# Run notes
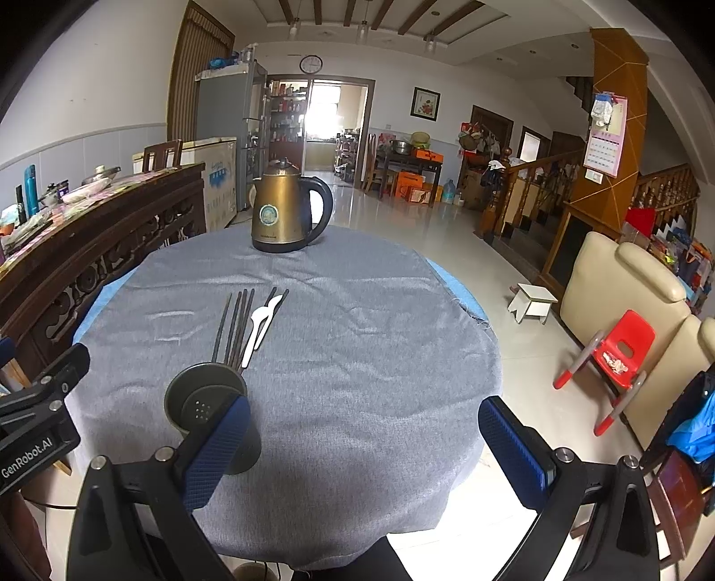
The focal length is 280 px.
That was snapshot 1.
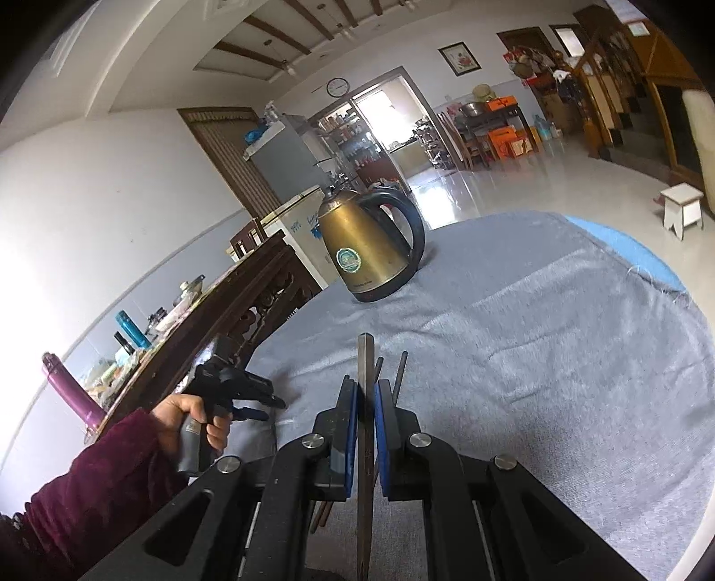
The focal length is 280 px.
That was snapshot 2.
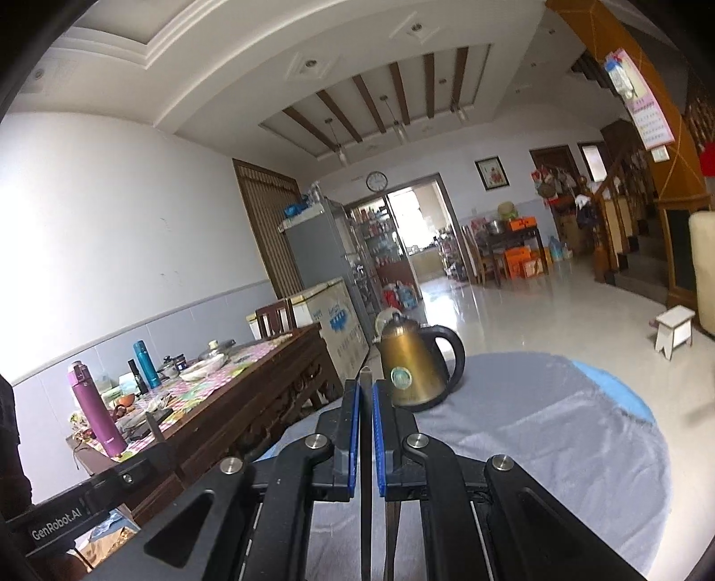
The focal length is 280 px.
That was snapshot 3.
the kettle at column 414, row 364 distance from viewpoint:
0.60 metres.
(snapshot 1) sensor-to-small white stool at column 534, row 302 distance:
1.56 metres.
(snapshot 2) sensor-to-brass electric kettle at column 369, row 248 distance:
0.50 metres.
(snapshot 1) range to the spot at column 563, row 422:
1.02 metres.
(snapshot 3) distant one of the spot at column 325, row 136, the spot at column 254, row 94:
The spot at column 325, row 136.
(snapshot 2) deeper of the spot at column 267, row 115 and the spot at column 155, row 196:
The spot at column 267, row 115.
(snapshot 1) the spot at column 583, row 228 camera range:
1.55 metres.
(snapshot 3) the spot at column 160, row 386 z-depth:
0.96 metres.
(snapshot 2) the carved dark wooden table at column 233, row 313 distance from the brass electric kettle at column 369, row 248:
0.44 metres.
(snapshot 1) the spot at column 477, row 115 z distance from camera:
3.71 metres.
